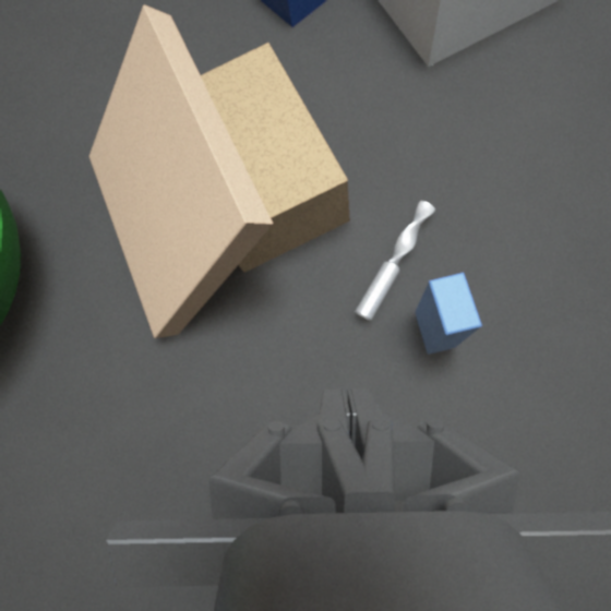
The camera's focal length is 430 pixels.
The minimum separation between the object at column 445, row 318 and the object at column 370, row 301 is 1.9 cm.
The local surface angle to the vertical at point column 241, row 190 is 42 deg.
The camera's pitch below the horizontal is 73 deg.
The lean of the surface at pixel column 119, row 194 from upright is 48 deg.
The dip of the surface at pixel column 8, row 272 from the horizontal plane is 69 deg.
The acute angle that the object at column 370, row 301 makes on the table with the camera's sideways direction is 59 deg.
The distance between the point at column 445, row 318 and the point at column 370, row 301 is 6.2 cm.
